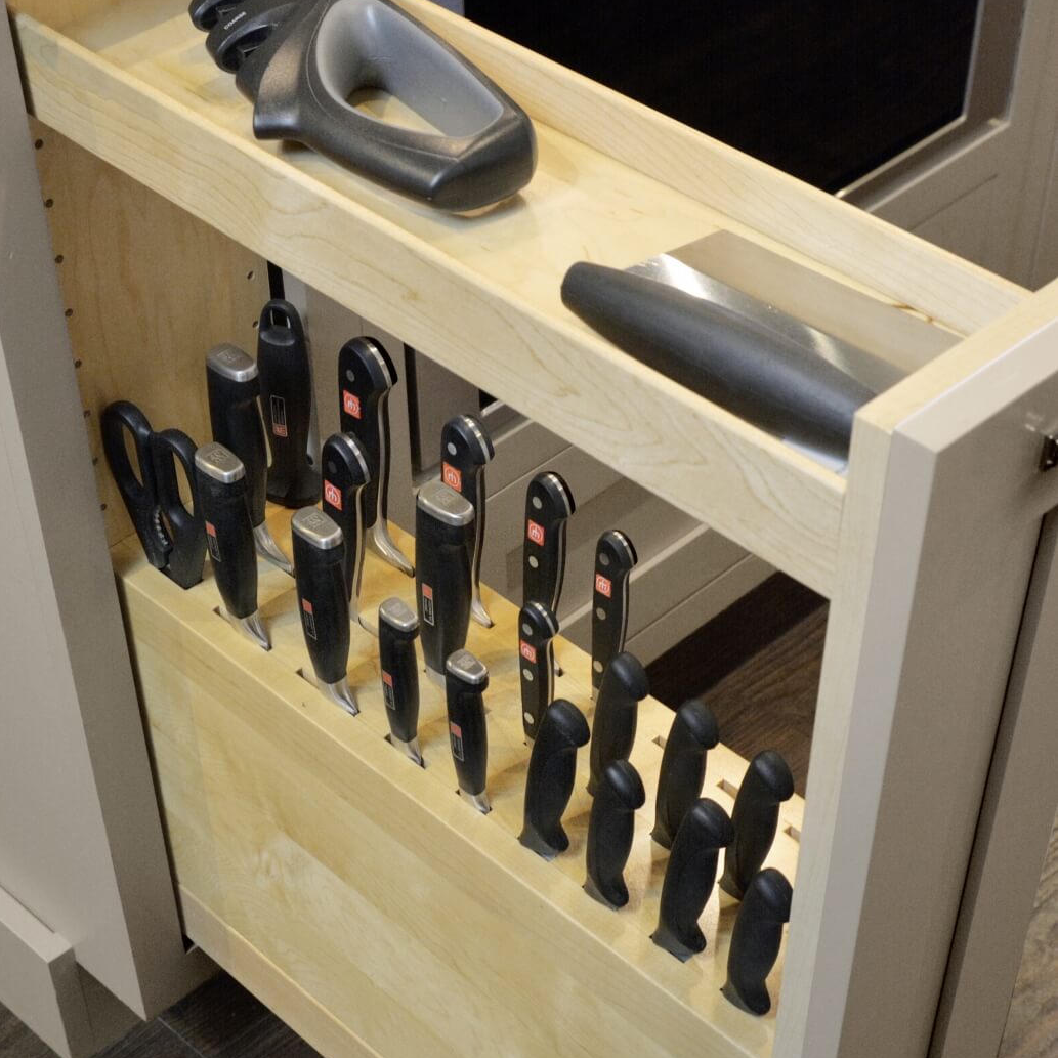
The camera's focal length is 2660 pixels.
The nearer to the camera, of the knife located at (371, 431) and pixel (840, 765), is pixel (840, 765).
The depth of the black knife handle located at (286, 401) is one hundred forty-eight centimetres.
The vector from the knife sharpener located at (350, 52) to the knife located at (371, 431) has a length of twenty-two centimetres.
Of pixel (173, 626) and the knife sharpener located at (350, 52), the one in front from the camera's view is the knife sharpener located at (350, 52).
